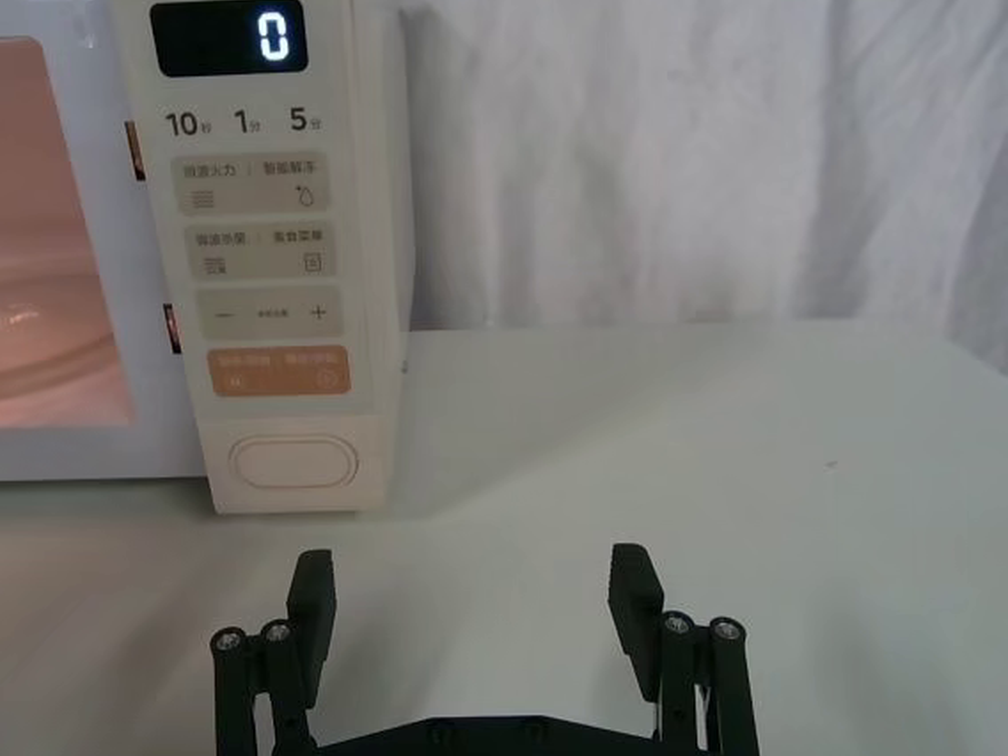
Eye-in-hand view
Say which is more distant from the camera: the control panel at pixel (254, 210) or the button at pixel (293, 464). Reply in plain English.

From the camera's viewpoint, the farther of the control panel at pixel (254, 210) and the button at pixel (293, 464) is the button.

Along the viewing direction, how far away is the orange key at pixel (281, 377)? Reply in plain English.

Judging by eye, the orange key at pixel (281, 377) is 29.2 cm from the camera.

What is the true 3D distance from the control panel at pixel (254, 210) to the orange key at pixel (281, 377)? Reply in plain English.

Straight-line distance, the control panel at pixel (254, 210) to the orange key at pixel (281, 377): 7.1 cm.

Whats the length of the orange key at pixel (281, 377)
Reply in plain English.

The object referred to as the orange key at pixel (281, 377) is roughly 5.8 cm long.

